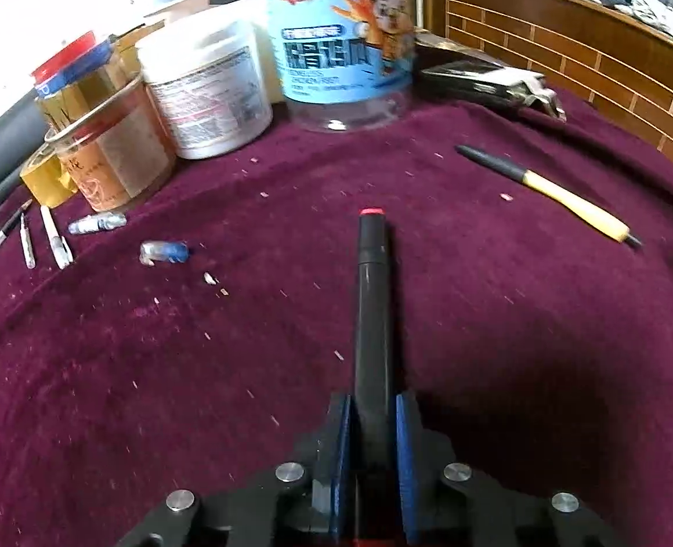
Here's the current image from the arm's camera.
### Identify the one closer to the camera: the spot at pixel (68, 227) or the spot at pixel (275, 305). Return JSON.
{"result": "spot at pixel (275, 305)"}

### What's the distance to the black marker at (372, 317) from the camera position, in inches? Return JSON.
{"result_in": 5.4}

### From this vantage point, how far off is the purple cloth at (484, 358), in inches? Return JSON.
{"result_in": 5.2}

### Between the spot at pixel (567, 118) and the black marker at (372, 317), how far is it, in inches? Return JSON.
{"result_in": 9.3}

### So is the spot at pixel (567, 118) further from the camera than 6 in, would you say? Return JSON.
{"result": true}

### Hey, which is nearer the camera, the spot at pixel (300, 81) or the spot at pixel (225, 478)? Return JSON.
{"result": "spot at pixel (225, 478)"}

